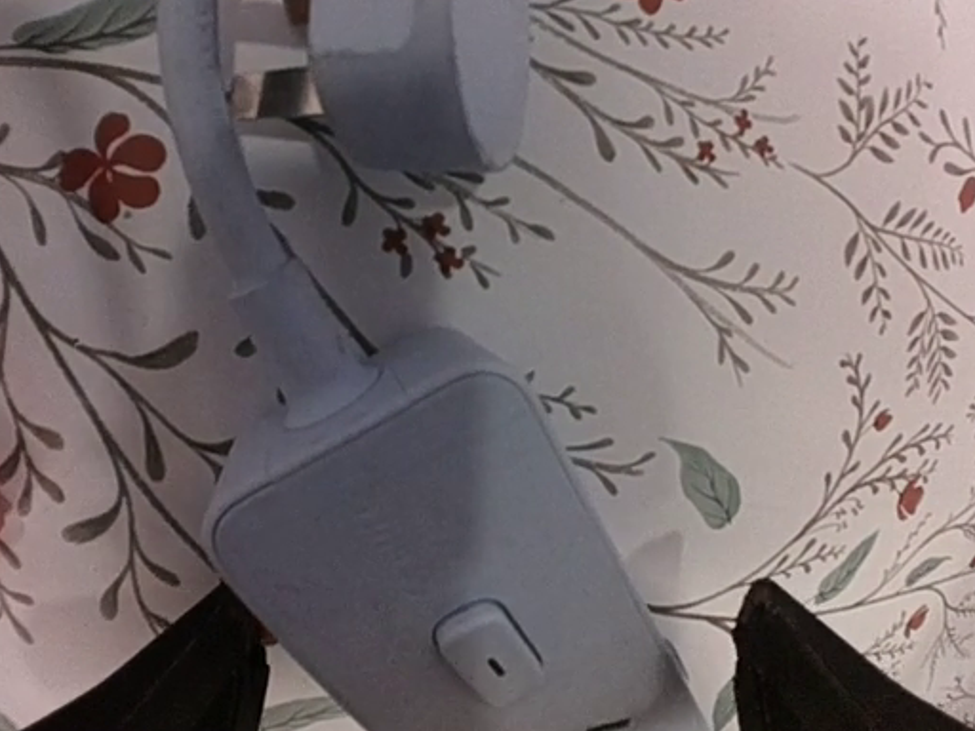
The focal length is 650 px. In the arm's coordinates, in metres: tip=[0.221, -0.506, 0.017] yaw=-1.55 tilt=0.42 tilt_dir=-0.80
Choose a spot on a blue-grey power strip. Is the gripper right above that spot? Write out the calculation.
Blue-grey power strip: pixel (446, 566)
Going straight down, the gripper lands at: (497, 624)
Error right in the image ~ -0.011 m
Error up in the image ~ 0.022 m
Image right, in the arm's axes = (cos(yaw), sin(yaw)) = (cos(-1.55), sin(-1.55)) = (0.021, -1.000)
Image up, in the arm's axes = (-sin(yaw), cos(yaw)) = (1.000, 0.021)
Move = error right * image right + error up * image up = -0.011 * (0.021, -1.000) + 0.022 * (1.000, 0.021) = (0.022, 0.011) m
New position = tip + move = (0.221, -0.506) + (0.022, 0.011) = (0.243, -0.495) m
Distance to move = sqrt(0.022**2 + 0.011**2) = 0.025 m
Lined up (within 0.02 m)? 0.025 >= 0.02, so no
